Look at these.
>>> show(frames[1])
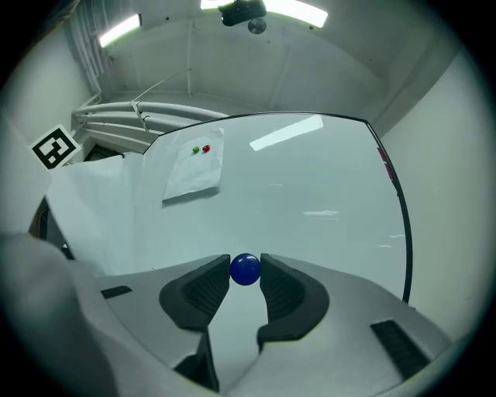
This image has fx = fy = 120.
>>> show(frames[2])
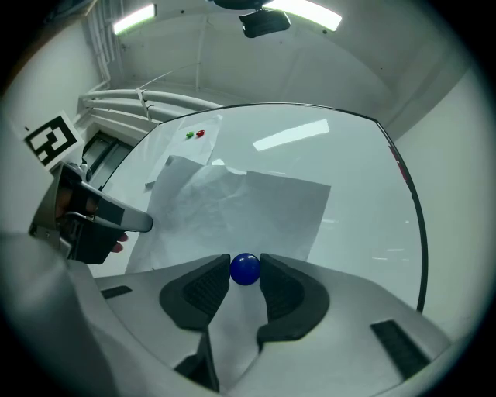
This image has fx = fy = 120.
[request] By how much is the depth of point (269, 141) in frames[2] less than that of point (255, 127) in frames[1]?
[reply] 14.6 centimeters
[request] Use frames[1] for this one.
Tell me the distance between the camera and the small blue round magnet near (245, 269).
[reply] 9.7 centimeters
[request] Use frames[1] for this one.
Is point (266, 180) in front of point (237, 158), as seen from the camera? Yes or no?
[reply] yes
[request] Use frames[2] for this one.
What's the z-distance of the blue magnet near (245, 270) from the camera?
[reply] 9.9 centimeters
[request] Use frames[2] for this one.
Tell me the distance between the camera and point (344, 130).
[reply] 23.2 centimeters
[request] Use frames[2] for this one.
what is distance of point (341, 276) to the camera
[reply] 5.3 centimeters
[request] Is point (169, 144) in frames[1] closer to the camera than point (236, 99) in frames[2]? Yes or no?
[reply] yes
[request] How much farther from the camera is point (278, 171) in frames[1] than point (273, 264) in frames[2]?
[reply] 17.7 centimeters
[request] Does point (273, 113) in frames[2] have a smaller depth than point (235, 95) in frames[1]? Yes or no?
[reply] yes
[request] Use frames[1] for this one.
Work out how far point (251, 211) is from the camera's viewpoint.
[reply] 22.6 centimeters
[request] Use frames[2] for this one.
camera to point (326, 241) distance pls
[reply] 12.5 centimeters
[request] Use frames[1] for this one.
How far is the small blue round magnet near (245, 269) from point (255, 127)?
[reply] 43.9 centimeters
